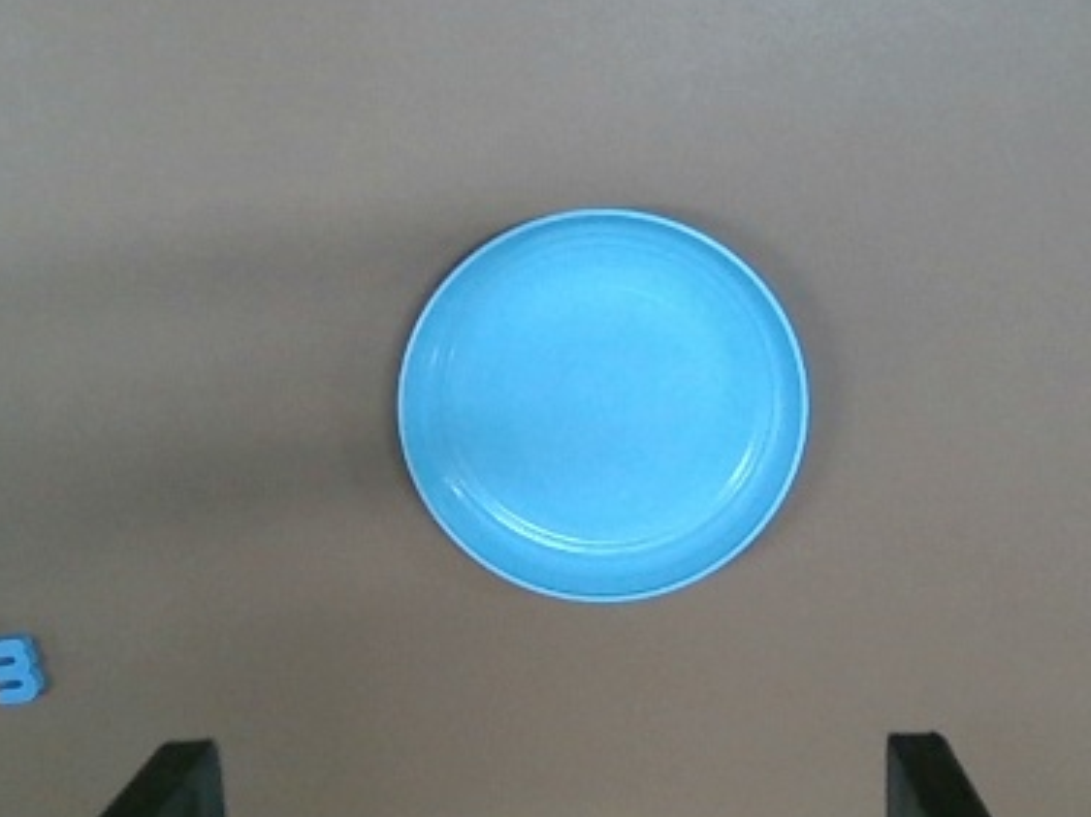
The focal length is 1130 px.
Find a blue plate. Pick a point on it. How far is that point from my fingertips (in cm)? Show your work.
Where the fingertips would meet: pixel (557, 751), depth ≈ 16.4 cm
Blue plate: pixel (603, 379), depth ≈ 56.2 cm
Ahead = object depth − fingertip depth = 56.2 − 16.4 = 39.8 cm
Right of the fingertips ≈ -0.3 cm
Down from the fingertips ≈ -4.1 cm
Distance = √(ahead² + right² + down²) = √(39.8² + (-0.3)² + (-4.1)²) = 40.0 cm
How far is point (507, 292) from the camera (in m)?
0.551
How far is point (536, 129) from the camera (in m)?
0.539
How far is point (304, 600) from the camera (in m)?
0.594
